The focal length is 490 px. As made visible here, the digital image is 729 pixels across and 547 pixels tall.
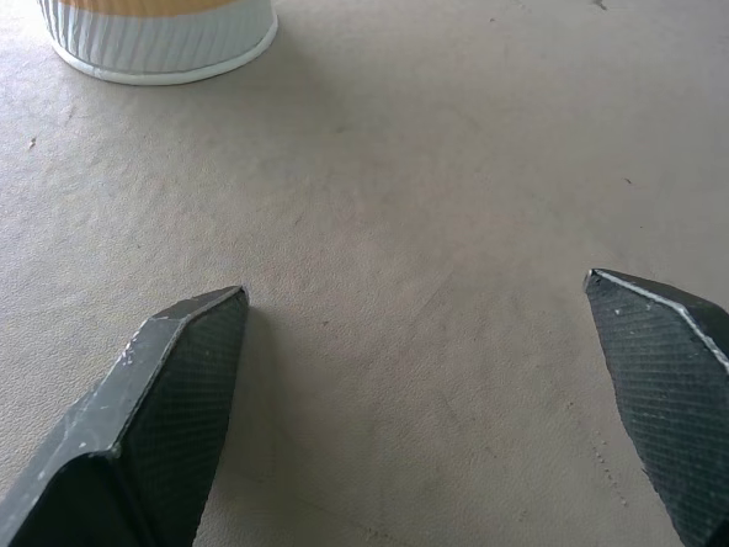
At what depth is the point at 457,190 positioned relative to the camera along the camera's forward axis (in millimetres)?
129

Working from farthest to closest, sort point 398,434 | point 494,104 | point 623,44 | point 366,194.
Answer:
point 623,44, point 494,104, point 366,194, point 398,434

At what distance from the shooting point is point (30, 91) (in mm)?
139

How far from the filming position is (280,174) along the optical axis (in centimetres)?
12.6

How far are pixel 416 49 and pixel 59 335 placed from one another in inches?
5.43

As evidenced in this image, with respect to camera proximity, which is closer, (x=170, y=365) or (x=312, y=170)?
(x=170, y=365)

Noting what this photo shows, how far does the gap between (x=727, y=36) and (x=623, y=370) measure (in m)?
0.187

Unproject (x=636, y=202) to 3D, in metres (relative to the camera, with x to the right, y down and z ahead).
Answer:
(0.075, -0.020, 0.132)

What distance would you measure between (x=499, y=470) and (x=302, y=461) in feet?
0.120

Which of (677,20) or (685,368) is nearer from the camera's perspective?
(685,368)

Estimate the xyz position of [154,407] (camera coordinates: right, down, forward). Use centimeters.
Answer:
(-2.7, 1.7, 6.4)

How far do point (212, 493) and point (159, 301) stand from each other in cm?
4.1

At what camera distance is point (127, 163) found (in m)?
0.126

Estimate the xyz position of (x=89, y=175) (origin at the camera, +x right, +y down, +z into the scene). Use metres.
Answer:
(-0.069, -0.025, 0.122)

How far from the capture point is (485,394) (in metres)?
0.097

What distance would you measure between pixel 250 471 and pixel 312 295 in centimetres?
3.8

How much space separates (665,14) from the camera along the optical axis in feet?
0.652

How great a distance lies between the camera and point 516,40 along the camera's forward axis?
17.7 cm

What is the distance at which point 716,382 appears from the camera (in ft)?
0.199

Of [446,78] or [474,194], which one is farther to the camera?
[446,78]

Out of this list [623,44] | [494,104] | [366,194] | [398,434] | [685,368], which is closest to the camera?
[685,368]

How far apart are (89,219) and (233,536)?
0.078 m

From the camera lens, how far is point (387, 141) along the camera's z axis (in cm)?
13.7
